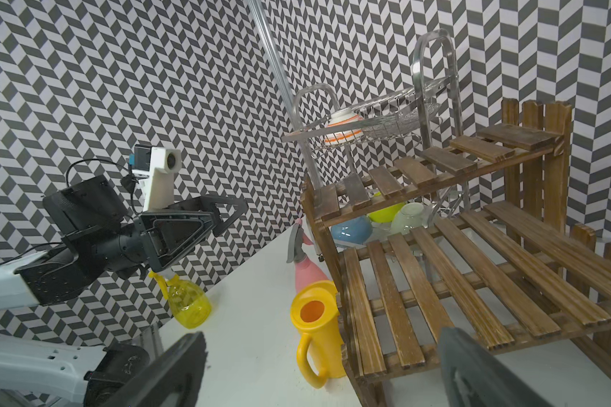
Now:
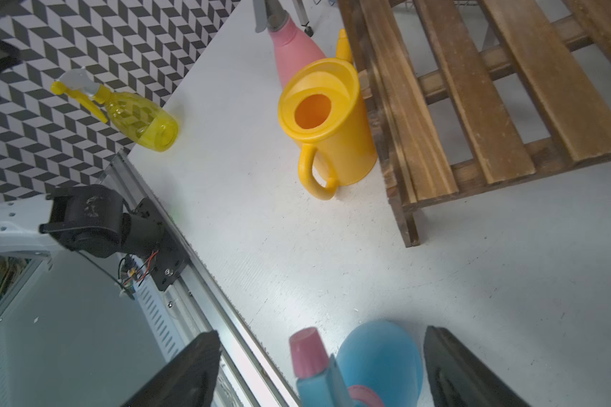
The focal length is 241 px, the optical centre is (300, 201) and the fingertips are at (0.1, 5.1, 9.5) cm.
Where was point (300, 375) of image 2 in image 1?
out of view
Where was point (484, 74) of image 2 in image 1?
[401, 303]
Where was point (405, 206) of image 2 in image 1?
[357, 378]
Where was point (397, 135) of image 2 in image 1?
[356, 331]
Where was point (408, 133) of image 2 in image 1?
[362, 331]
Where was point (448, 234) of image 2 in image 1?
out of view
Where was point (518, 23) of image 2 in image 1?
[416, 280]
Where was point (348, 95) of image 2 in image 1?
[334, 304]
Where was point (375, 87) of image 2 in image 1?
[346, 301]
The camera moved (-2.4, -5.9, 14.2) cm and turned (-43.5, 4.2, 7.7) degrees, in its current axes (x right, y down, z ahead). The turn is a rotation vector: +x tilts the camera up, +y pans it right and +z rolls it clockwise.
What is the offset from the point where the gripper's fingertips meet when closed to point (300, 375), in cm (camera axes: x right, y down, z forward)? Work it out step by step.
Match in image 1: out of view, so can't triangulate
Depth ≈ 9.7 cm
Right of the camera ≈ -0.1 cm
Down from the camera ≈ 6.6 cm
From the fingertips = (right, down, depth) - fingertips = (-0.1, 6.6, 9.7) - (0.1, 5.1, 9.5) = (-0.2, 1.5, 0.2) cm
Would the fingertips close on that exact spot? maybe
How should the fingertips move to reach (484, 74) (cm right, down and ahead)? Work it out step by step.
Match in image 1: (401, 303)
Lens distortion: small
Corrected for the turn = (401, 303) rotated by (43.5, -4.2, -7.7) degrees = (380, 98)
Disparity in x = 380 - 484 = -104 px
Pixels from centre = 380 - 300 = 80 px
Depth = (focal length * move right - pixels from centre * move ahead) / disparity = (241 * (-2.4) - 80 * 14.2) / (-104) = (-578.4 - 1136) / (-104) = -1714.4 / (-104) = 16.5 cm
Right of the camera ≈ 12.6 cm
Down from the camera ≈ -8.2 cm
From the fingertips = (right, down, depth) - fingertips = (12.6, -8.2, 16.5) - (0.1, 5.1, 9.5) = (12.5, -13.3, 7.0) cm
Would the fingertips close on that exact spot? no
